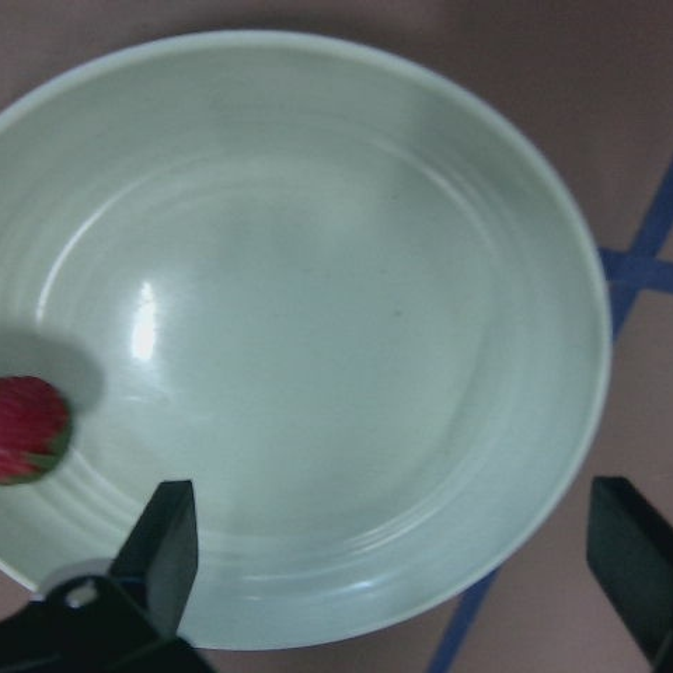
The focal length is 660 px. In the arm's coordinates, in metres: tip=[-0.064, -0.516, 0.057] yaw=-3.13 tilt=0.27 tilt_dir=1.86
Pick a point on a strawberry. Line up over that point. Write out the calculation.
Strawberry: pixel (6, 426)
Spot straight below the gripper: (370, 380)
Gap right in the image ≈ -0.105 m
Gap up in the image ≈ 0.001 m
Image right, in the arm's axes = (cos(yaw), sin(yaw)) = (cos(-3.13), sin(-3.13)) = (-1.000, -0.012)
Image up, in the arm's axes = (-sin(yaw), cos(yaw)) = (0.012, -1.000)
Move = gap right * image right + gap up * image up = -0.105 * (-1.000, -0.012) + 0.001 * (0.012, -1.000) = (0.105, 0.000) m
Target = tip + move = (-0.064, -0.516) + (0.105, 0.000) = (0.041, -0.516) m
Length of the move = sqrt(0.105^2 + 0.000^2) = 0.105 m
Already lined up (within 0.02 m)? 0.105 >= 0.02, so no
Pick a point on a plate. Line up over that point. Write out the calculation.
Plate: pixel (302, 281)
Spot straight below the gripper: (370, 380)
Gap right in the image ≈ -0.020 m
Gap up in the image ≈ 0.035 m
Image right, in the arm's axes = (cos(yaw), sin(yaw)) = (cos(-3.13), sin(-3.13)) = (-1.000, -0.012)
Image up, in the arm's axes = (-sin(yaw), cos(yaw)) = (0.012, -1.000)
Move = gap right * image right + gap up * image up = -0.020 * (-1.000, -0.012) + 0.035 * (0.012, -1.000) = (0.020, -0.035) m
Target = tip + move = (-0.064, -0.516) + (0.020, -0.035) = (-0.044, -0.551) m
Length of the move = sqrt(0.020^2 + (-0.035)^2) = 0.040 m
Already lined up (within 0.02 m)? 0.040 >= 0.02, so no
